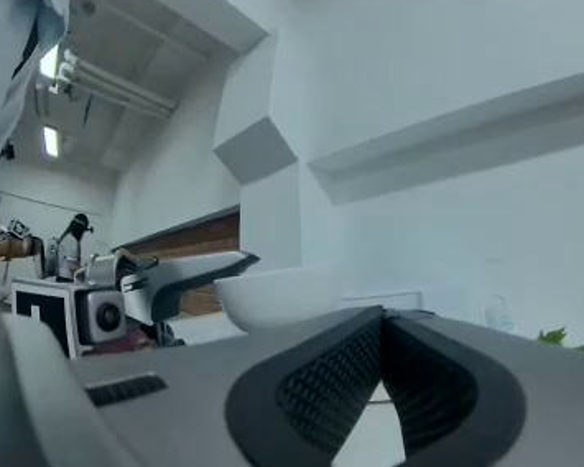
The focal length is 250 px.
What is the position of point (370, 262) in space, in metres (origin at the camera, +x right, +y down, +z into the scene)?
(0.273, 0.109, 0.860)

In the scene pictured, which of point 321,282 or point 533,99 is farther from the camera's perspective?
point 533,99

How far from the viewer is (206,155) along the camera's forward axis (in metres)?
1.687

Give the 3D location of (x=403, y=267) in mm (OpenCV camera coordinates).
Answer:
(358, 123, 766)

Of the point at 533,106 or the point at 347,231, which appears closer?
the point at 533,106

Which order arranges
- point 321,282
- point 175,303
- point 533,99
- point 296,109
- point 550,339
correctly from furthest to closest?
point 296,109
point 533,99
point 550,339
point 175,303
point 321,282

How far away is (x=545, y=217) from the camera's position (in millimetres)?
440

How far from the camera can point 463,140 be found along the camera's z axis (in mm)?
615

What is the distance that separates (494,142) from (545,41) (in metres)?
0.346

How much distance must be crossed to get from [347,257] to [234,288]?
2.652ft

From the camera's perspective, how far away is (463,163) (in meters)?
0.619

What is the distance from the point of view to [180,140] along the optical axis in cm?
216.7

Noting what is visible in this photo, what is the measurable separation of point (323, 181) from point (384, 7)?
0.783 metres

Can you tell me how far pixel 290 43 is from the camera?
92.7cm

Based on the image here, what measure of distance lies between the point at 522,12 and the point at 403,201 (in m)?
0.751

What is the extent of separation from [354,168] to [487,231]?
0.550 metres

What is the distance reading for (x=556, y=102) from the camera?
37.0 cm

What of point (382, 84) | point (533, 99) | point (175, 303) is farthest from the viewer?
point (382, 84)

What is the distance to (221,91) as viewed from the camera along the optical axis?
1.726 metres

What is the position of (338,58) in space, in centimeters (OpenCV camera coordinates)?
(14.6, -71.1, 85.1)

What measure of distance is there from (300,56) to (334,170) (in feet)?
1.842

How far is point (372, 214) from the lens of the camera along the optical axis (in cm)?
86.4

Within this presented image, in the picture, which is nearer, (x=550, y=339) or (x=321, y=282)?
(x=321, y=282)
